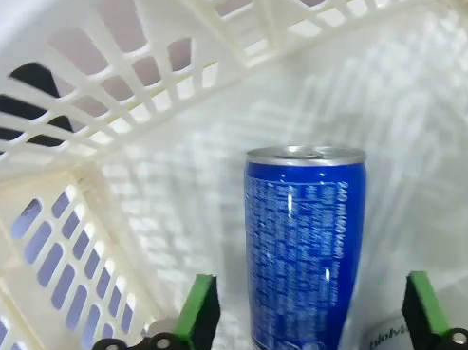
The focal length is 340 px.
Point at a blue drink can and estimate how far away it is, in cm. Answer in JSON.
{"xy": [304, 192], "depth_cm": 12.1}
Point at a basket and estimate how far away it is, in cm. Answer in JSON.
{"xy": [439, 62], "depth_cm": 15.7}
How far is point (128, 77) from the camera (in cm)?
9.1
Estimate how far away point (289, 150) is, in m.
0.17
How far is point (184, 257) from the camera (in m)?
0.18
